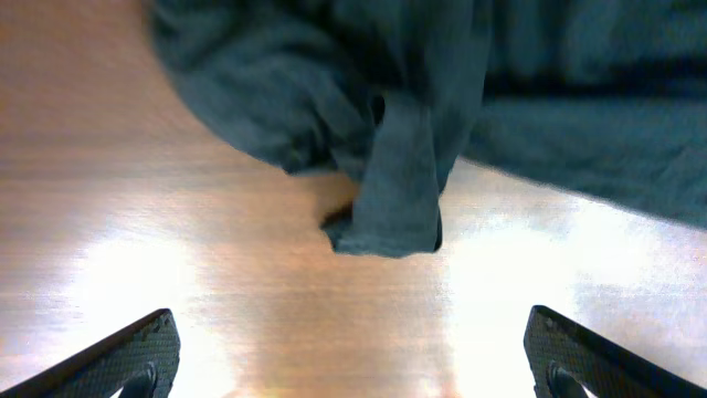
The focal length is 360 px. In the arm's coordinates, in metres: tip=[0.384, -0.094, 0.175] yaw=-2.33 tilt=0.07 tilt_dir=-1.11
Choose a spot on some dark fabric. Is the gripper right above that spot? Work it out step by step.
Dark fabric: pixel (333, 83)
Spot straight below the gripper: (348, 159)
Offset right in the picture ≈ -0.010 m
Offset up in the picture ≈ 0.048 m
Picture right, in the arm's axes = (cos(yaw), sin(yaw)) = (cos(-2.33), sin(-2.33)) = (-0.688, -0.725)
Picture up, in the arm's axes = (-sin(yaw), cos(yaw)) = (0.725, -0.688)
Move = offset right · picture right + offset up · picture up = -0.010 · (-0.688, -0.725) + 0.048 · (0.725, -0.688) = (0.042, -0.026) m
Goal = tip + move = (0.384, -0.094) + (0.042, -0.026) = (0.426, -0.120) m
Distance to move = √(0.042² + (-0.026)²) = 0.049 m
Lined up (within 0.02 m)? 0.049 ≥ 0.02, so no
